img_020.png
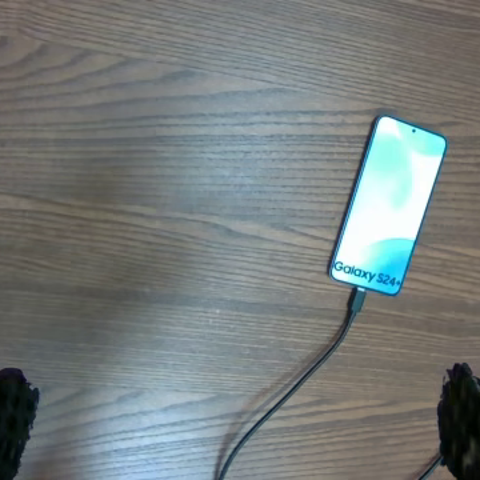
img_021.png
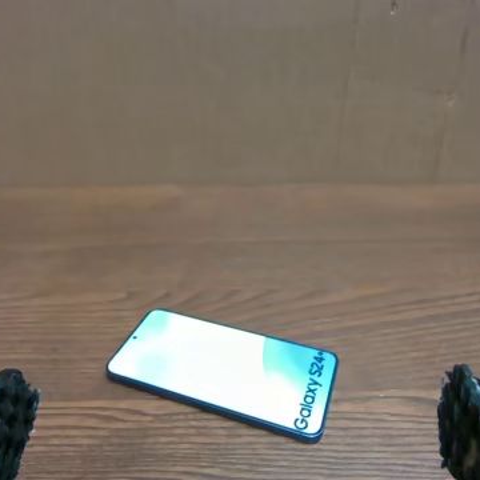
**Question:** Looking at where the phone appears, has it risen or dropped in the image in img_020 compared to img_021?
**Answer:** risen

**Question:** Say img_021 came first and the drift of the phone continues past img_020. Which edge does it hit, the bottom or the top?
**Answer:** the top

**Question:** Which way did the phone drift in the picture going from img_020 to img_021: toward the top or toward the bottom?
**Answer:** toward the bottom

